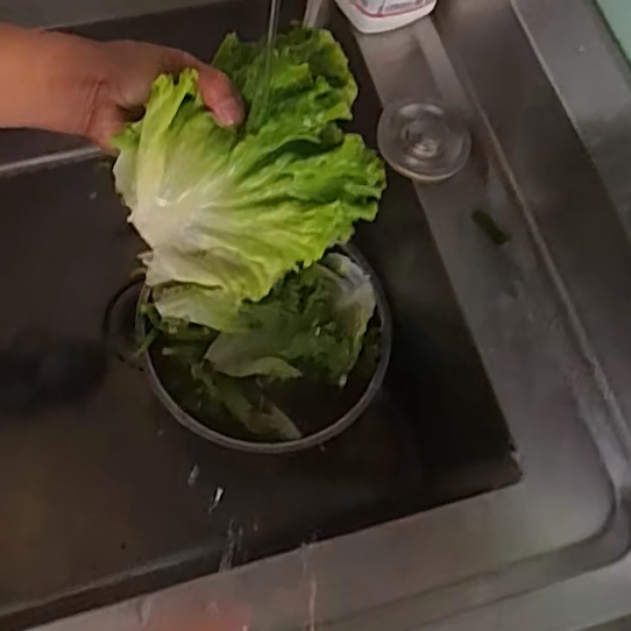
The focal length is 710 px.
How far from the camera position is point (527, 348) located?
0.624m

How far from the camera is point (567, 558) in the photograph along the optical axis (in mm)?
570

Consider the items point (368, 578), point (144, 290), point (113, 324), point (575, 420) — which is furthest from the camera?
point (113, 324)

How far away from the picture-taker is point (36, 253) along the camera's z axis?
81.9 cm

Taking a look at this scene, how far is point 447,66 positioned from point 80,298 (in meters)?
0.484

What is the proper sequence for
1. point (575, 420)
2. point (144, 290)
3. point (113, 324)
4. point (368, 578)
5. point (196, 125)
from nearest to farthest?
1. point (196, 125)
2. point (368, 578)
3. point (575, 420)
4. point (144, 290)
5. point (113, 324)

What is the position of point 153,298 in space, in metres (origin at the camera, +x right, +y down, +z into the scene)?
(-0.169, -0.018, 0.728)

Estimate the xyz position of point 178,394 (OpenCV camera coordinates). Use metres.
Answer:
(-0.141, 0.079, 0.728)

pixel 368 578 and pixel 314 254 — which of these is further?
pixel 368 578

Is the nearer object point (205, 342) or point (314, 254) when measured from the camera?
point (314, 254)

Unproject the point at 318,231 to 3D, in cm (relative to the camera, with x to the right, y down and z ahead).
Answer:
(0.1, -5.4, 44.8)

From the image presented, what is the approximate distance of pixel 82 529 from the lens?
806mm

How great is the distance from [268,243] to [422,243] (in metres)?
0.378

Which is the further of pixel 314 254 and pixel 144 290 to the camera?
pixel 144 290

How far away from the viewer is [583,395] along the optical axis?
60.9cm

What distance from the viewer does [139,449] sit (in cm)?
82.2

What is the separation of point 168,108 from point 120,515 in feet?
1.782

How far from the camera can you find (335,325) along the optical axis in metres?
0.739

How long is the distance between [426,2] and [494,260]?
0.777ft

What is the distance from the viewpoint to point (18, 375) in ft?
2.316

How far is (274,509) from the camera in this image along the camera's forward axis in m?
0.818

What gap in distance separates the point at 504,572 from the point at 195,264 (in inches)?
12.47

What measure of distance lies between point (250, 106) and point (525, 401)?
0.345 meters
